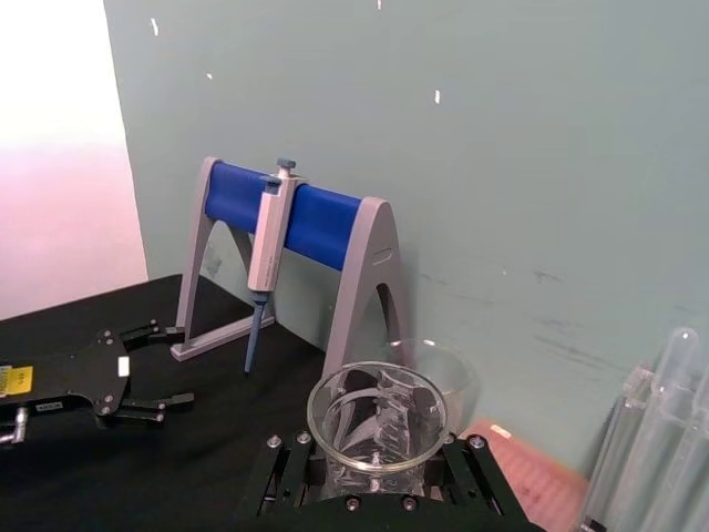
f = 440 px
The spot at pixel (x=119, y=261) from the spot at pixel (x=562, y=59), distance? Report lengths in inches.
41.2
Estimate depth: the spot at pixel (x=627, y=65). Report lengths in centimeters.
30.0
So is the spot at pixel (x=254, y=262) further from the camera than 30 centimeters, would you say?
yes
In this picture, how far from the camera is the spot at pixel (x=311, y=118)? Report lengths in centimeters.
53.7
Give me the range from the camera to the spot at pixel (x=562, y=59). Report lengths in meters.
0.328
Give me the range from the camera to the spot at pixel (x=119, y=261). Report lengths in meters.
1.064
